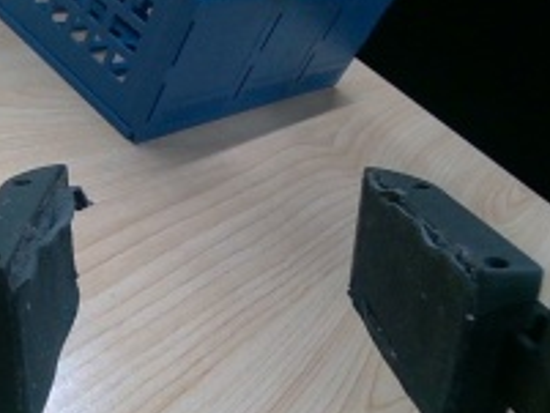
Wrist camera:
From this vantage point, how far off is the point at (x=4, y=17)? Answer: 33.7 cm
Say the depth of the rack at (x=173, y=34). Answer: 28.4 cm
Kindly provide the distance between the rack at (x=173, y=34) and the point at (x=250, y=138). Answer: 11.3 cm
What's the camera-distance offset of the point at (x=250, y=138) beyond the point at (x=332, y=392)? Answer: 12.6 cm
Which has more distance from the camera: the point at (x=285, y=302) or the point at (x=499, y=116)? Answer: the point at (x=499, y=116)
Compute the norm of the vector from the point at (x=4, y=17) to the point at (x=332, y=392). Answer: 28.0 cm
From where this photo was taken, how far away is the point at (x=108, y=86)? Answer: 31.3 cm
